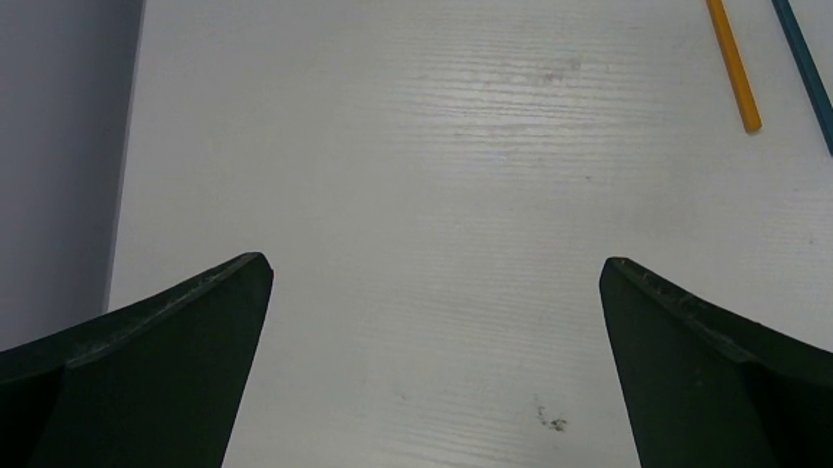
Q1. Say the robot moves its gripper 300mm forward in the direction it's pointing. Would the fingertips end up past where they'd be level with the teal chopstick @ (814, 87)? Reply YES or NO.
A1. YES

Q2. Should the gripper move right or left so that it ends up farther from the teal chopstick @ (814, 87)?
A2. left

